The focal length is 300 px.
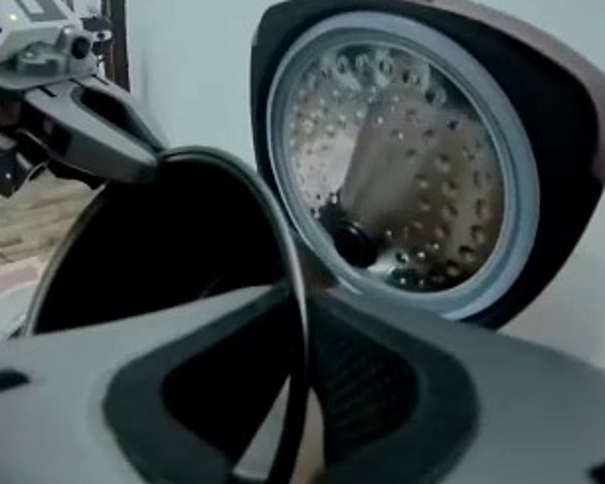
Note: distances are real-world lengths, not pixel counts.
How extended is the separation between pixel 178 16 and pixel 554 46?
939 millimetres

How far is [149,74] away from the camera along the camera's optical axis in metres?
1.07

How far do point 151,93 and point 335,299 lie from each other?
55.22 inches

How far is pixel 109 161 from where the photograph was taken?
16.5cm

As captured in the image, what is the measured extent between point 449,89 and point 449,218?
80mm

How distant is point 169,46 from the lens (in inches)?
31.03

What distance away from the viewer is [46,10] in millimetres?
142

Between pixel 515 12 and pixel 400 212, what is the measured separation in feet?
0.67

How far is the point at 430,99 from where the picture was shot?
0.14 meters

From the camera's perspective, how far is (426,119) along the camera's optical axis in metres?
0.15

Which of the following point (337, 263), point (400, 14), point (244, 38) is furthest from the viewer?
point (244, 38)

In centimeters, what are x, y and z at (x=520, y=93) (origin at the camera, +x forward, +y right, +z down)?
(9.6, 9.2, -5.5)

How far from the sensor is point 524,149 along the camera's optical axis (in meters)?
0.11

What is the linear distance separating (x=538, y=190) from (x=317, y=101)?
16.2 cm

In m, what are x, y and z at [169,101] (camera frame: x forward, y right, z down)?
(0.959, -0.504, -0.491)

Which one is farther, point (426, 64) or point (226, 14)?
point (226, 14)

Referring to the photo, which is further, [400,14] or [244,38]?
[244,38]

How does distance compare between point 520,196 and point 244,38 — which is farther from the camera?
point 244,38

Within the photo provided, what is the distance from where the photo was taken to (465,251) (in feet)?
0.59

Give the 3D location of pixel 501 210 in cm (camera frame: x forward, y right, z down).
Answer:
(14.3, 10.5, -1.1)

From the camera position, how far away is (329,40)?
16.1 cm

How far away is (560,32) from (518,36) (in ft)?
0.53

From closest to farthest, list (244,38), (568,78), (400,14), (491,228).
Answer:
(568,78)
(400,14)
(491,228)
(244,38)
